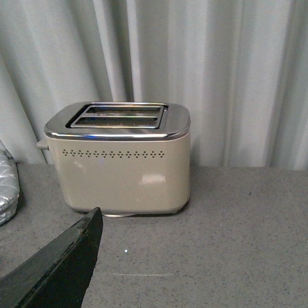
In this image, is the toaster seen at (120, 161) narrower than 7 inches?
no

